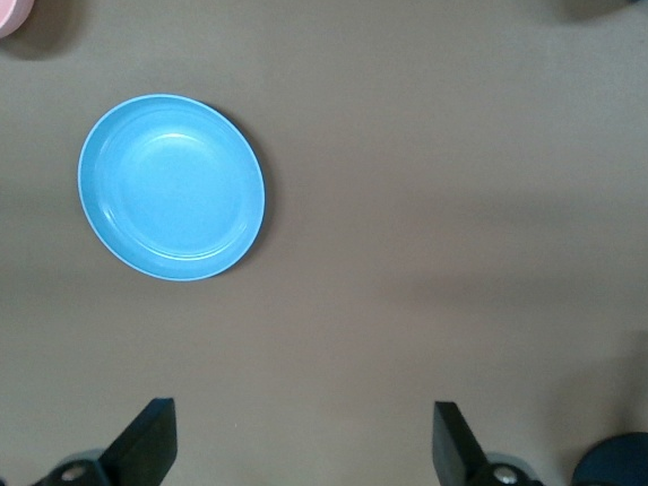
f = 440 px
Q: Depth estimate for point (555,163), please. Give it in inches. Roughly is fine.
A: 18
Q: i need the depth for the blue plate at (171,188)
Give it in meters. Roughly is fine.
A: 0.48
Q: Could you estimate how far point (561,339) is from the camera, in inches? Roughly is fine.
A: 20
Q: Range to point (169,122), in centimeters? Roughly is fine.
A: 46
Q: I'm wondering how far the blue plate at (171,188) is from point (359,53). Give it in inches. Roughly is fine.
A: 10
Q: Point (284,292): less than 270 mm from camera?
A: No.
